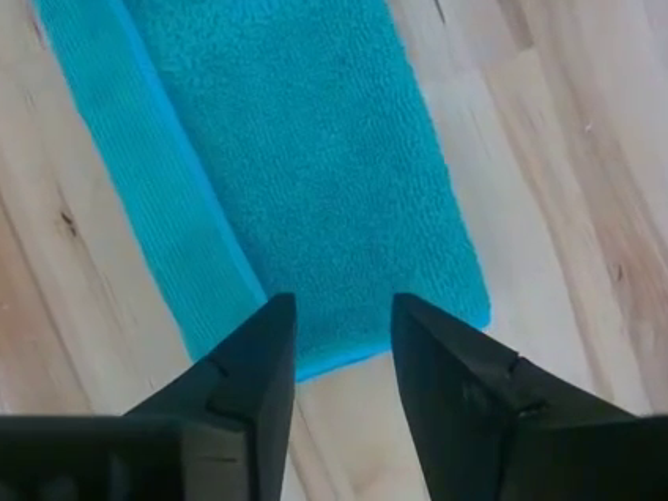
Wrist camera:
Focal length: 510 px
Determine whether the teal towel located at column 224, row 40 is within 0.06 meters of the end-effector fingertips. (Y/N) N
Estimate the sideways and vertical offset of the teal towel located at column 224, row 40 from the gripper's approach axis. left: 0.039 meters / up: 0.052 meters
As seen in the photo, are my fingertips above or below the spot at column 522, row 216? below
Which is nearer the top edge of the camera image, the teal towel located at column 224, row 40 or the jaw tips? the teal towel located at column 224, row 40
